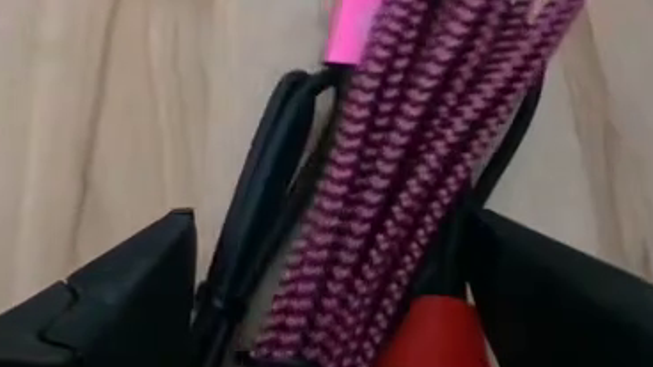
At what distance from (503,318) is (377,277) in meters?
0.02

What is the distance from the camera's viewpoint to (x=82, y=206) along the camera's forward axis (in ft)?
0.39

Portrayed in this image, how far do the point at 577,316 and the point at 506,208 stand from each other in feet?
0.17

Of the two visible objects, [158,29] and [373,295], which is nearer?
[373,295]

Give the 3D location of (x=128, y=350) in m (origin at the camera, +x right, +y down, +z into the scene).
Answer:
(-0.025, 0.021, 0.072)

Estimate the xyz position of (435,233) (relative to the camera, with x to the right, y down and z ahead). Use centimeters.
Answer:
(1.8, 0.8, 10.0)

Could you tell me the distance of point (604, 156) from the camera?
13.2 cm

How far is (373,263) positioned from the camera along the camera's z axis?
9.3cm

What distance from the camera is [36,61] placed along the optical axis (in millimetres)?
129

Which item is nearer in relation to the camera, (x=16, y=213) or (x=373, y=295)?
(x=373, y=295)

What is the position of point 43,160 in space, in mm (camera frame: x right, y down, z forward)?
(-62, -5, 122)

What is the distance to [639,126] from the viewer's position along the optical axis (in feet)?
0.44

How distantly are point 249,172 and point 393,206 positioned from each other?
0.097 feet

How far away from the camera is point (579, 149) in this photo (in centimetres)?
13.2

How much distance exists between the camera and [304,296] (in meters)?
0.09

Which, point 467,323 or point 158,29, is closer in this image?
point 467,323

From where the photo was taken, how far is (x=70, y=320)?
0.07 m

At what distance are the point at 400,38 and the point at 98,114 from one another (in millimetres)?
73

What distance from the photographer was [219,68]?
132 mm

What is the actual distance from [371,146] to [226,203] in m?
0.04

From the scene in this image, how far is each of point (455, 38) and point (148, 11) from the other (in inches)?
3.17
